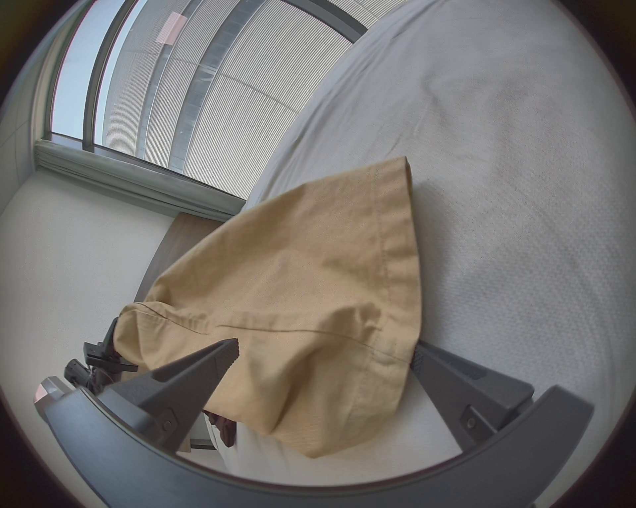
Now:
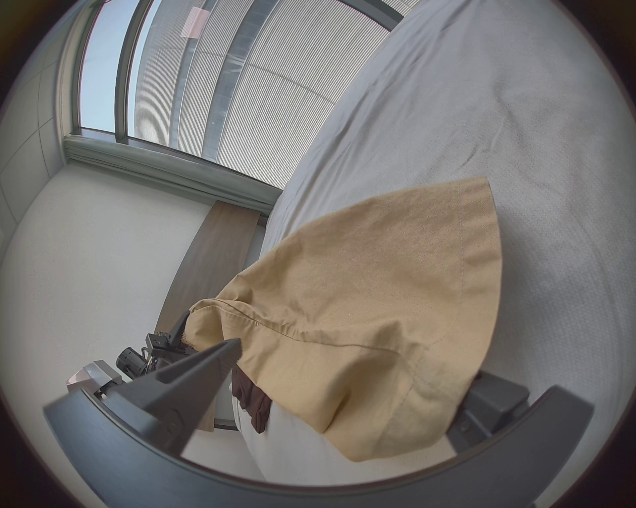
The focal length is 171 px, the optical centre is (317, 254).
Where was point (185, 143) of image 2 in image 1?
[152, 153]
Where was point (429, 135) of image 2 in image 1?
[361, 133]
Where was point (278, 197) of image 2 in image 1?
[241, 207]
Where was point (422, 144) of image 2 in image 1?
[354, 143]
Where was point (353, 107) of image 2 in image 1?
[309, 117]
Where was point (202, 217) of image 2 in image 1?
[165, 229]
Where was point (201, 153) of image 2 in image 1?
[168, 163]
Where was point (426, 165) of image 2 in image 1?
[355, 161]
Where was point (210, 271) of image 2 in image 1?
hidden
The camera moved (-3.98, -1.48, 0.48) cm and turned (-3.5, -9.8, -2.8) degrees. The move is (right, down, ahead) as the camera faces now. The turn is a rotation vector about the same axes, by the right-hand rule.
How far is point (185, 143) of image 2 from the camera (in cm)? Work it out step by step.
Match in image 1: (152, 153)
Lens distortion: too large to triangulate
Estimated depth: about 98.8 cm
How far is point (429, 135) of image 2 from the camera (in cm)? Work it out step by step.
Match in image 1: (361, 133)
Lens distortion: too large to triangulate
Estimated depth: about 15.2 cm
